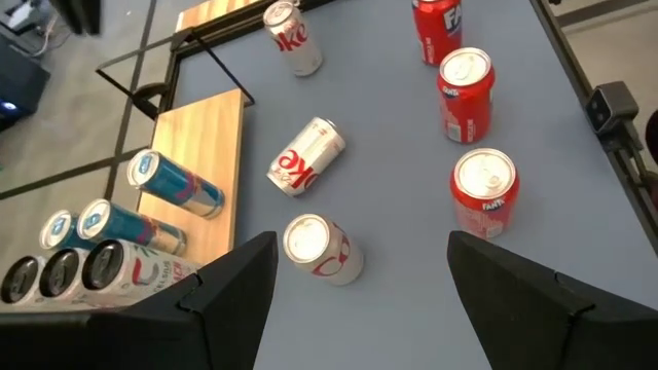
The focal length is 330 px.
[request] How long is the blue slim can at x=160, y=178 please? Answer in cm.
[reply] 13.6
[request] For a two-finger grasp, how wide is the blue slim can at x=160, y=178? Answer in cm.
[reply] 4.8
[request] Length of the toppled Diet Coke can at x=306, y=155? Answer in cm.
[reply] 11.9
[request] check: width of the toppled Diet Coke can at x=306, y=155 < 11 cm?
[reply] Yes.
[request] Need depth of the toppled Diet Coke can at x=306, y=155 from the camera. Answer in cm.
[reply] 47.7
